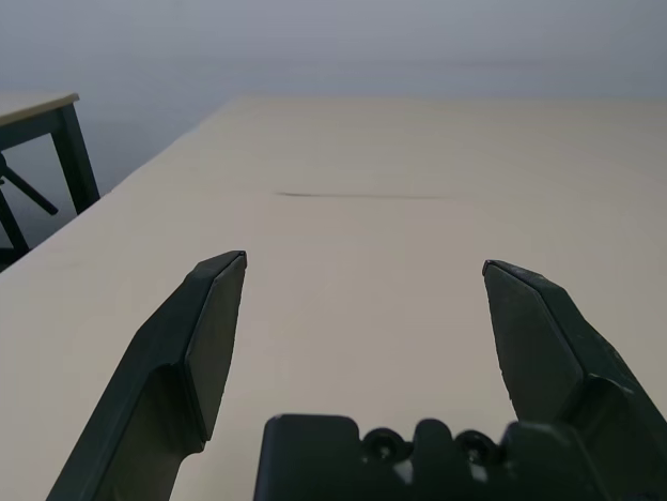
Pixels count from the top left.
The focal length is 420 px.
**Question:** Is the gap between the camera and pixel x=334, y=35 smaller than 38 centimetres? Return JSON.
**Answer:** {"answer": false}

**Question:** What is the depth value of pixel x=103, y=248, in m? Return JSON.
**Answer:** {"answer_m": 0.345}

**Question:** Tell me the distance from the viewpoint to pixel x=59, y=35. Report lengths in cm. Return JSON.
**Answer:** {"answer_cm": 97.2}

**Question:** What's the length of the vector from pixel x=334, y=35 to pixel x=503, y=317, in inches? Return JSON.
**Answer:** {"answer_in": 33.4}

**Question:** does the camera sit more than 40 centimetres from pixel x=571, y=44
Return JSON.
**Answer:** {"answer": true}

